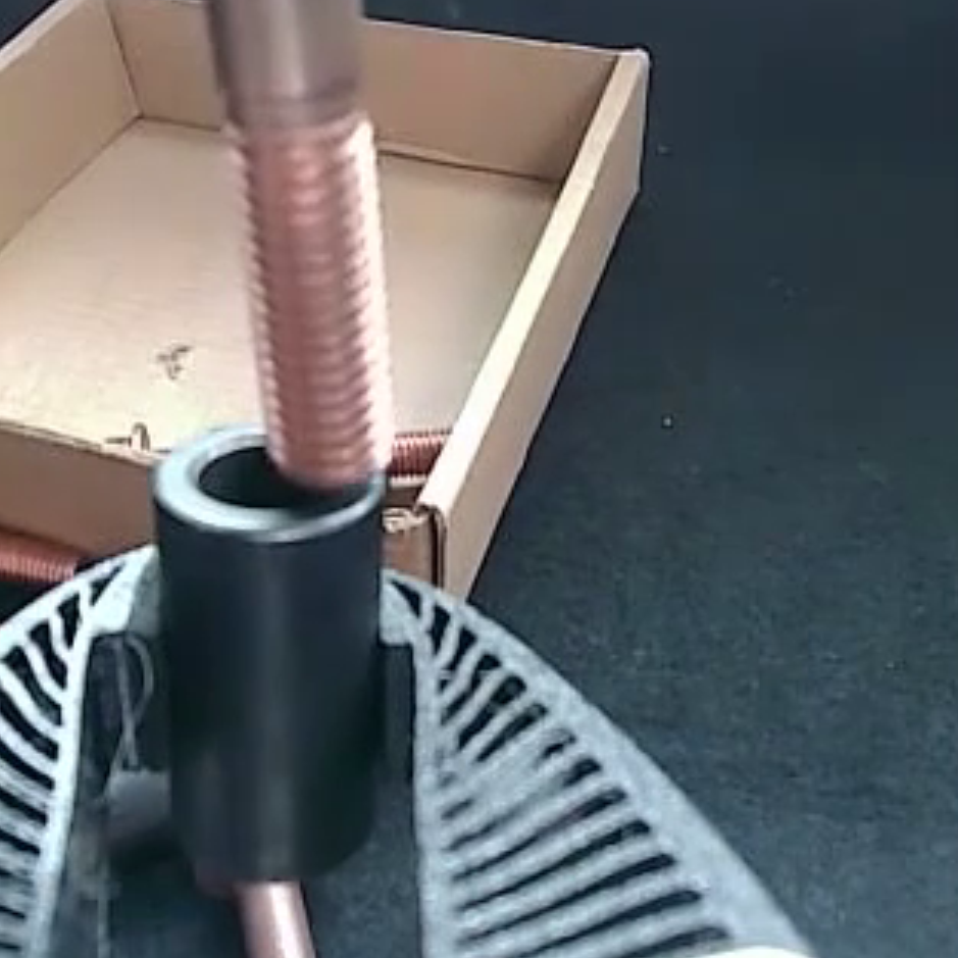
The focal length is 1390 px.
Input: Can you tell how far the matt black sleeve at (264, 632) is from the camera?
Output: 11.5 centimeters.
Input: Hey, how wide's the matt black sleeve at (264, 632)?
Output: 1.9 centimeters.
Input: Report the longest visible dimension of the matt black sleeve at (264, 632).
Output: 3.9 centimeters.
